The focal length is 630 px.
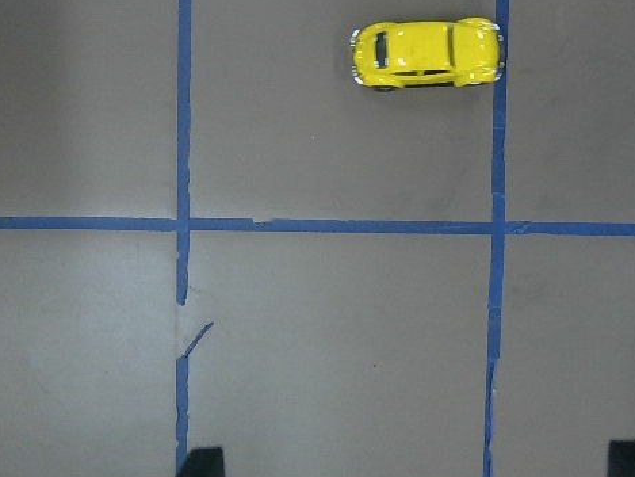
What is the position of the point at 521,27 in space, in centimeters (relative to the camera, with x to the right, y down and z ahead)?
(15.7, -16.2, 46.6)

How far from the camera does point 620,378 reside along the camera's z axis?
0.477 meters

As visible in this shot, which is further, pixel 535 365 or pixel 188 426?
pixel 188 426

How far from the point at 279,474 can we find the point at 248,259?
0.176 m

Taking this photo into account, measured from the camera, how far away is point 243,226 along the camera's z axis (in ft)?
1.643

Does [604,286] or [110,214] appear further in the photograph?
[110,214]

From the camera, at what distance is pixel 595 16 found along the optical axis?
18.05 inches

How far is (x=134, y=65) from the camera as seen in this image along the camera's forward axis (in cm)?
50.0

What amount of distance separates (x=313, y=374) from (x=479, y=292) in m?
0.148

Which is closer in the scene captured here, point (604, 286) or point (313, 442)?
point (604, 286)

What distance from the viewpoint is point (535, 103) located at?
0.469 meters

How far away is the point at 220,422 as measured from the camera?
20.30 inches

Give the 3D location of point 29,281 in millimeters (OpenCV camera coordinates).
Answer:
(-230, 34, 524)

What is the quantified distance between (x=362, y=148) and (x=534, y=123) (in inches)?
5.29

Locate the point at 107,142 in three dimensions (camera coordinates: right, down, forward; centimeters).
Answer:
(-16.5, -7.5, 50.8)

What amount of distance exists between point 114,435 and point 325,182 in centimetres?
26.8

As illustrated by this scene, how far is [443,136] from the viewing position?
47.9 cm

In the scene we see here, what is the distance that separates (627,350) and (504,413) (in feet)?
0.357

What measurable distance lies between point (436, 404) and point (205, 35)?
0.342m

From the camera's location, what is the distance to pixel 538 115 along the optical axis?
1.540 feet

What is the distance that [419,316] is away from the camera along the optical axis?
1.611 feet
